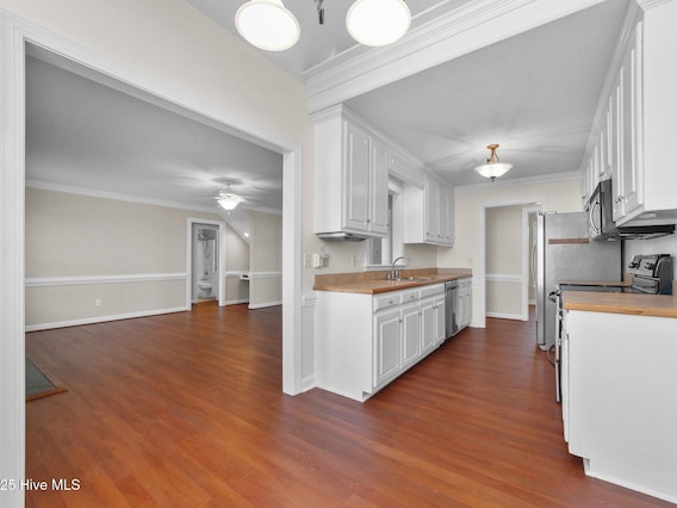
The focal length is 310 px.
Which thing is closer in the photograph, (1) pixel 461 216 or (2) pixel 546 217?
(2) pixel 546 217

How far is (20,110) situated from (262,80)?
1557 mm

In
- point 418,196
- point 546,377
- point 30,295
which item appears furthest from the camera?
point 30,295

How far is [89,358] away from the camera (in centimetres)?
383

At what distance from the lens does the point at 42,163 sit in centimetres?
449

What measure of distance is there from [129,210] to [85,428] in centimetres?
517

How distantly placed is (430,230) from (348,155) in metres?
2.21

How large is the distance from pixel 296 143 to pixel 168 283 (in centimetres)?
561

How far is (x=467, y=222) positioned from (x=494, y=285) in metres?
1.61

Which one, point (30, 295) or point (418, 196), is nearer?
point (418, 196)

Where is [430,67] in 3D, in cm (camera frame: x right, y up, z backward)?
(65, 130, -213)

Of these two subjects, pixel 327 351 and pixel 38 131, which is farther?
pixel 38 131

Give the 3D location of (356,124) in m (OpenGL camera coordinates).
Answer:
(0.19, 1.25, -2.99)

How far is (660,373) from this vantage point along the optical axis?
1430 millimetres

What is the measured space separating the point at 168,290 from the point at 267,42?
6.81m

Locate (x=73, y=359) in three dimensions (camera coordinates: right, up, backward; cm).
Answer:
(-310, -124, -380)

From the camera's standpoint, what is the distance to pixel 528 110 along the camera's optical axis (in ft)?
9.11

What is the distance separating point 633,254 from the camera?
3019 mm

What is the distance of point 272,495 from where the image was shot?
1.57 meters

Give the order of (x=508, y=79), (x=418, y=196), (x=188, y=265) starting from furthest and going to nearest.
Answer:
(x=188, y=265) → (x=418, y=196) → (x=508, y=79)

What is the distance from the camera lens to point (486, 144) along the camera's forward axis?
11.9ft

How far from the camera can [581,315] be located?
1629 mm

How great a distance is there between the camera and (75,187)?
569 centimetres
